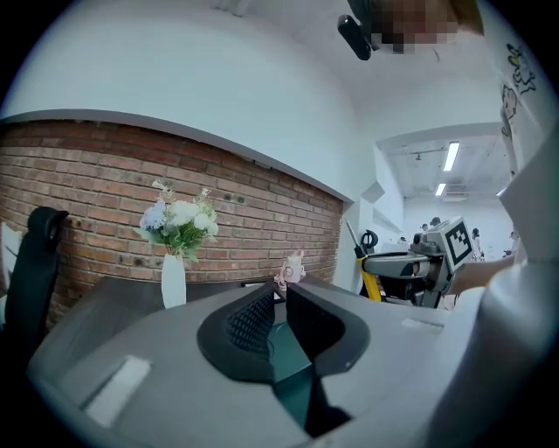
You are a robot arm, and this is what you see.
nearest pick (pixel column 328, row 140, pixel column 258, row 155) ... Pixel column 258, row 155.
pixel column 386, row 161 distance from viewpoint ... 2.217 metres.
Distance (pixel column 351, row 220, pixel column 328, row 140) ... 0.767 metres.
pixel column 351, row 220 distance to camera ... 1.217 metres.
